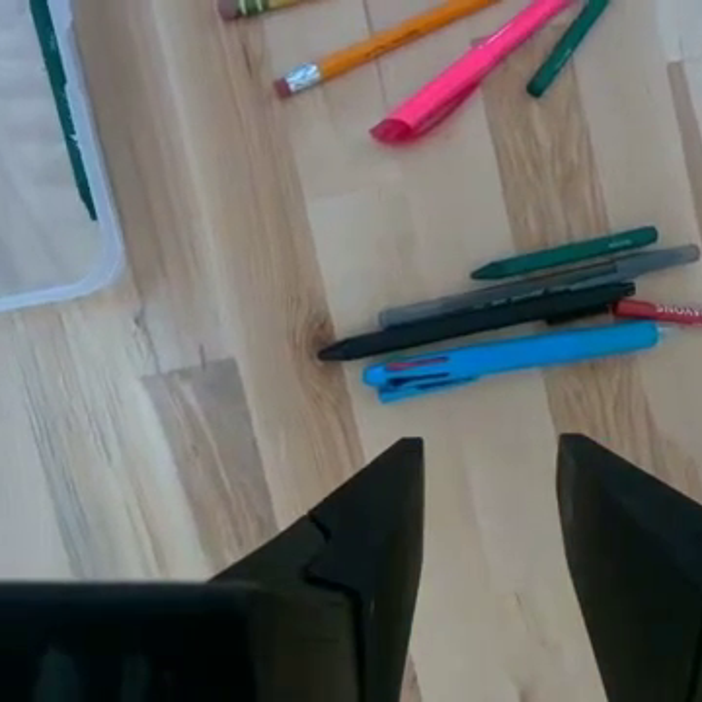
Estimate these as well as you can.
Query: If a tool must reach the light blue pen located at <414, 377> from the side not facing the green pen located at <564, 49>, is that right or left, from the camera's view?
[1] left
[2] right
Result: [1]
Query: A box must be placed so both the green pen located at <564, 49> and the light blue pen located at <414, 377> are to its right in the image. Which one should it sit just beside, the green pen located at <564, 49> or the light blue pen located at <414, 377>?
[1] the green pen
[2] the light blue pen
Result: [2]
